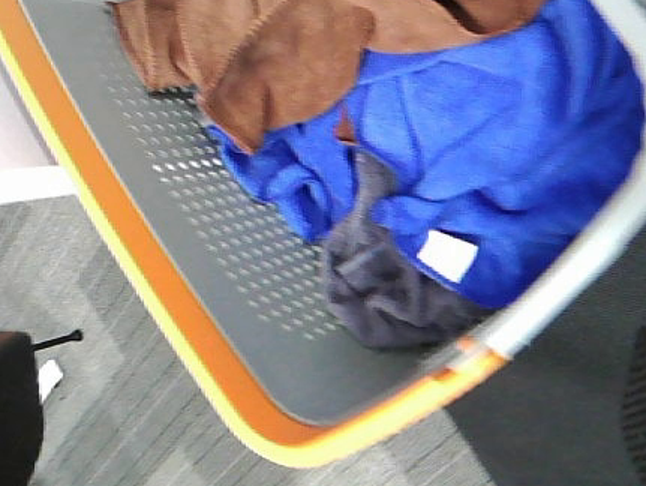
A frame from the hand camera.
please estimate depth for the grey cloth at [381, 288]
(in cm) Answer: That's 43.9 cm.
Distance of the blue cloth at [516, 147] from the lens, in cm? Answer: Looks like 37.2 cm.
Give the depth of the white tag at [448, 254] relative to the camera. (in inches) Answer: That's 16.0 in.
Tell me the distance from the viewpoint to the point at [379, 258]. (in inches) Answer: Around 17.7 in.
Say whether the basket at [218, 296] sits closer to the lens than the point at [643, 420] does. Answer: No
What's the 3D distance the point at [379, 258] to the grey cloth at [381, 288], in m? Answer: My estimate is 0.020 m.
